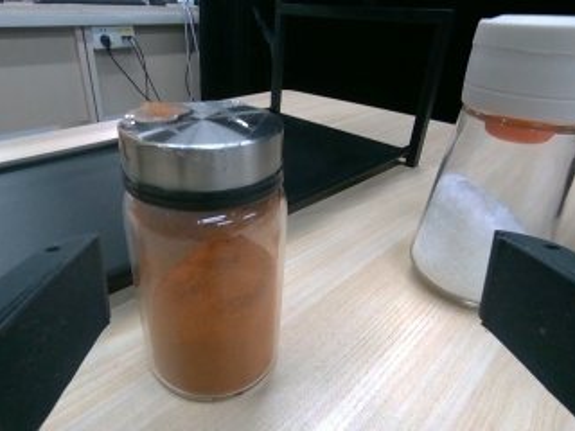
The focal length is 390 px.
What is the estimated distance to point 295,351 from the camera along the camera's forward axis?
0.593 feet

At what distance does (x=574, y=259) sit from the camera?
79 mm

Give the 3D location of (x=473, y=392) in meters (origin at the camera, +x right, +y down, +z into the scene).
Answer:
(0.078, 0.074, 0.168)

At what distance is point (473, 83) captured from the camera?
0.177 meters

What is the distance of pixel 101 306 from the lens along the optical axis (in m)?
0.082

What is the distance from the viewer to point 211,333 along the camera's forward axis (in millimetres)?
134

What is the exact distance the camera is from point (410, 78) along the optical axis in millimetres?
911

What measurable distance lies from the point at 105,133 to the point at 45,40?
1.258m

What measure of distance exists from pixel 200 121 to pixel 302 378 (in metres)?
0.114

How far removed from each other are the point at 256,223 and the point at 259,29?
1346 millimetres

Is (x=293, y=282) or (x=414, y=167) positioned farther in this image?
(x=414, y=167)

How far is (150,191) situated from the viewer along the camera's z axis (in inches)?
4.50

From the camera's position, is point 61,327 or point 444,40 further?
point 444,40

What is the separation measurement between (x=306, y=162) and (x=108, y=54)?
152.5 centimetres

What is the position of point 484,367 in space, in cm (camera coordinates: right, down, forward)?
(8.8, 6.8, 18.0)

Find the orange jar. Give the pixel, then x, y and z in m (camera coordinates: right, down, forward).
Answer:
(203, 261), at (-0.027, 0.014, 0.122)

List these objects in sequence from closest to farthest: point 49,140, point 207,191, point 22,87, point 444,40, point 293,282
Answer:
point 207,191 < point 293,282 < point 444,40 < point 49,140 < point 22,87

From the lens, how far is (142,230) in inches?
4.81
